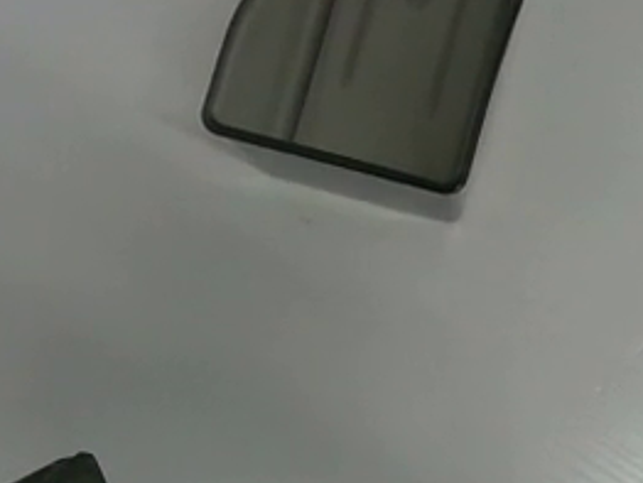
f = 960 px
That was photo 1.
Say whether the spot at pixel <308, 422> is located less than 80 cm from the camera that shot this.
Yes
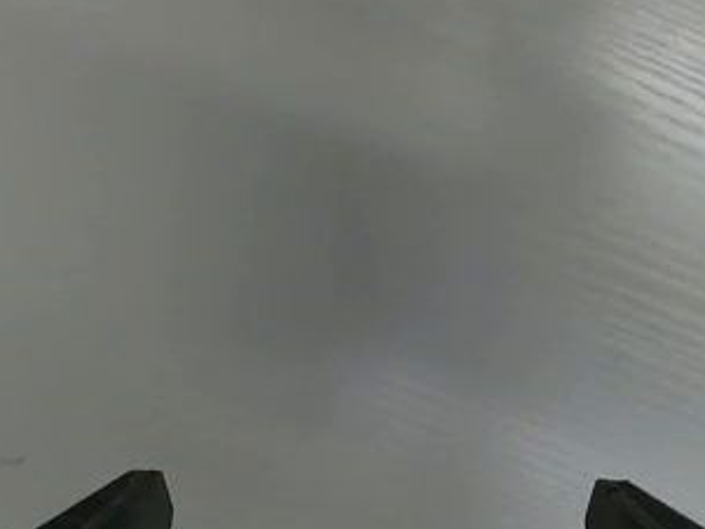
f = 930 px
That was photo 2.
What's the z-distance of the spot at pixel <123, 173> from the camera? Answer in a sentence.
In this image, the depth of the spot at pixel <123, 173> is roughly 29.9 cm.
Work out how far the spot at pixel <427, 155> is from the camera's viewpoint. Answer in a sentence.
In camera coordinates, the spot at pixel <427, 155> has a depth of 27.9 cm.
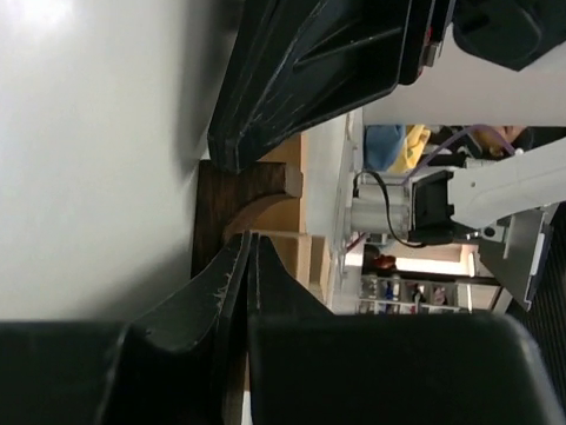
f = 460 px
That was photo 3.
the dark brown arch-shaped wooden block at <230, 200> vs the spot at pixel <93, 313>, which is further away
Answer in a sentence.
Of the dark brown arch-shaped wooden block at <230, 200> and the spot at pixel <93, 313>, the one farther from the camera is the dark brown arch-shaped wooden block at <230, 200>.
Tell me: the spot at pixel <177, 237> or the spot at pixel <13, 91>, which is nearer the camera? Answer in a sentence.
Of the spot at pixel <177, 237> and the spot at pixel <13, 91>, the camera is closer to the spot at pixel <13, 91>.
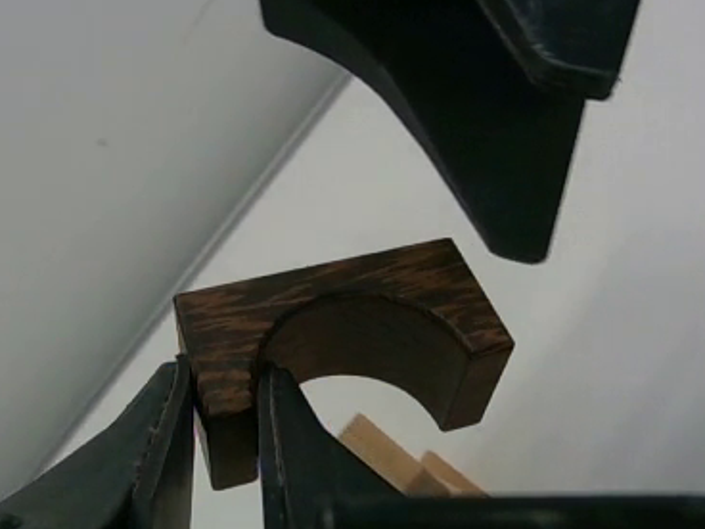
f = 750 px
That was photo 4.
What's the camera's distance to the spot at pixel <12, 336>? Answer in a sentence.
Measured from the camera, the spot at pixel <12, 336> is 72.6 cm away.
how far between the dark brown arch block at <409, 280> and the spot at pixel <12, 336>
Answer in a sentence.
Measured in 3D, the distance from the dark brown arch block at <409, 280> to the spot at pixel <12, 336> is 68.0 cm.
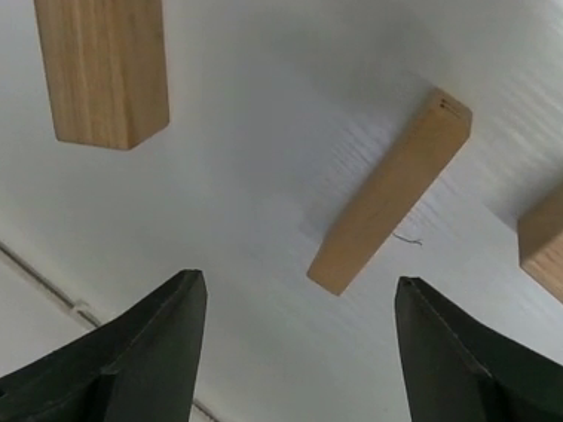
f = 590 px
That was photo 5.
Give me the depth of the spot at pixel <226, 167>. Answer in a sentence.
The camera's distance to the spot at pixel <226, 167> comes out to 22.3 cm.
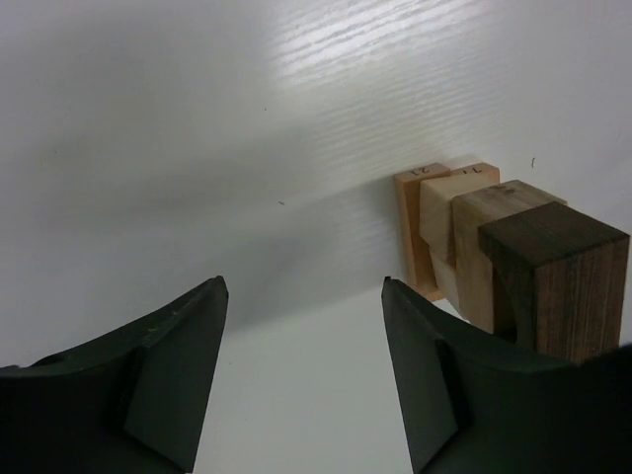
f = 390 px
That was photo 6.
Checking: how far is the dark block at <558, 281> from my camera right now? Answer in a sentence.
Measured from the camera, the dark block at <558, 281> is 10.9 cm away.
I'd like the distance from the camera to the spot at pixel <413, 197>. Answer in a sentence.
The range from the camera to the spot at pixel <413, 197> is 19.0 cm.
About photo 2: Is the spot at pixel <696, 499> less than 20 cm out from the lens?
No
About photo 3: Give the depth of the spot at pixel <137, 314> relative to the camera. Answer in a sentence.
The depth of the spot at pixel <137, 314> is 10.8 cm.
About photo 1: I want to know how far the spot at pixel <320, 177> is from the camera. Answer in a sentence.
Seen from the camera, the spot at pixel <320, 177> lies at a depth of 34.9 cm.
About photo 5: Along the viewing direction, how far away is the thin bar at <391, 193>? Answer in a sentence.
Along the camera's viewing axis, the thin bar at <391, 193> is 18.0 cm out.
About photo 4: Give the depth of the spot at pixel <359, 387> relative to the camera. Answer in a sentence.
Seen from the camera, the spot at pixel <359, 387> lies at a depth of 53.5 cm.
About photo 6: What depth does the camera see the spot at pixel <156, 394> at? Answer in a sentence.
The camera's distance to the spot at pixel <156, 394> comes out to 8.7 cm.
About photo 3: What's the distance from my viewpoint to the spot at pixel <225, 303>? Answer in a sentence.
The spot at pixel <225, 303> lies at roughly 9.0 cm from the camera.
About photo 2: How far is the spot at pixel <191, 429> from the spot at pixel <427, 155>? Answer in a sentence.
Between the spot at pixel <191, 429> and the spot at pixel <427, 155>, the distance is 12.4 cm.
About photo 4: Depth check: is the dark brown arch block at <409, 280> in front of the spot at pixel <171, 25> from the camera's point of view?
Yes
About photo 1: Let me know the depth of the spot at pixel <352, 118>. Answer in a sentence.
The spot at pixel <352, 118> is at a depth of 34.9 cm.
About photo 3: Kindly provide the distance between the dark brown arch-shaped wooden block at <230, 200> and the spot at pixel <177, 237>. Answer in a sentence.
A string stretched from the dark brown arch-shaped wooden block at <230, 200> to the spot at pixel <177, 237> would measure 2.0 cm.
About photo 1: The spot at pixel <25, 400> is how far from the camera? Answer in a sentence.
Relative to the camera, the spot at pixel <25, 400> sits at a depth of 35.3 cm.
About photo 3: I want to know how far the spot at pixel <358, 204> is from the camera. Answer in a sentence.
The camera is separated from the spot at pixel <358, 204> by 61.4 cm.
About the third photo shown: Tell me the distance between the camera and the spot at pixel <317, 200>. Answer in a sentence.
From where the picture was taken, the spot at pixel <317, 200> is about 39.9 cm away.
